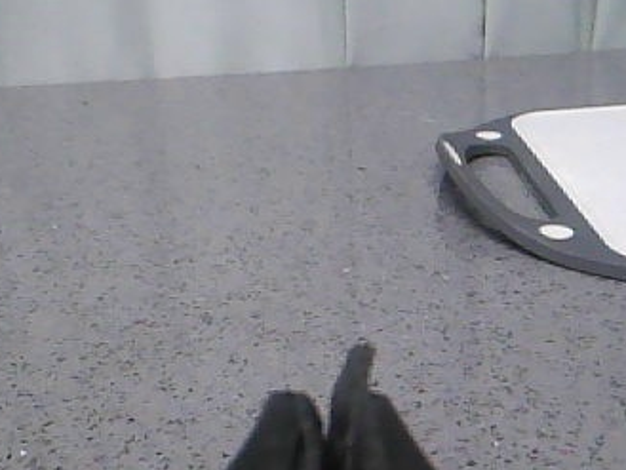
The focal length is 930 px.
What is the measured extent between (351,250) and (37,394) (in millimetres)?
164

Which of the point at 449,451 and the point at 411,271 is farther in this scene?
the point at 411,271

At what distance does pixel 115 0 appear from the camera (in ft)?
2.462

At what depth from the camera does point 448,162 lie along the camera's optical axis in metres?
0.481

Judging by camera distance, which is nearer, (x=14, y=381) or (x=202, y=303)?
(x=14, y=381)

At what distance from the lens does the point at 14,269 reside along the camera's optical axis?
445mm

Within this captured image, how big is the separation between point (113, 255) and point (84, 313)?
0.058 meters

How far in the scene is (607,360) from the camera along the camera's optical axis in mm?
340

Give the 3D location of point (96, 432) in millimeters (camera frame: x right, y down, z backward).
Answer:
(-73, 67, -318)

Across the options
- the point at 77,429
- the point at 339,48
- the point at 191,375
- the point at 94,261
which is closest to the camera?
the point at 77,429

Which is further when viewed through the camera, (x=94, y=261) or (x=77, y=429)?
(x=94, y=261)

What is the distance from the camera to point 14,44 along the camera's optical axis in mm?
761

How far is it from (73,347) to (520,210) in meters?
0.234

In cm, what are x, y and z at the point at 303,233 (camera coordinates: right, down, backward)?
(-0.5, -0.1, -46.6)

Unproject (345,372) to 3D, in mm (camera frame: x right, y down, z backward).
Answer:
(5, 20, -133)

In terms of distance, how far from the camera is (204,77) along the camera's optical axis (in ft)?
2.551

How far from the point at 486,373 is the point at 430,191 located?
0.186 metres

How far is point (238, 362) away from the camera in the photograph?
1.162 ft

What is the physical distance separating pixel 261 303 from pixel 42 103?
0.401 m

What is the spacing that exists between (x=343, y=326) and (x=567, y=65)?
451 millimetres

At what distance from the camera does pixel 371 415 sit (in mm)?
113

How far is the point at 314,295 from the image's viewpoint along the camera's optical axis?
402mm

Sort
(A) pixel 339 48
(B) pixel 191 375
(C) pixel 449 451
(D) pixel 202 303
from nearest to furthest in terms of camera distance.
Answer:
(C) pixel 449 451 → (B) pixel 191 375 → (D) pixel 202 303 → (A) pixel 339 48
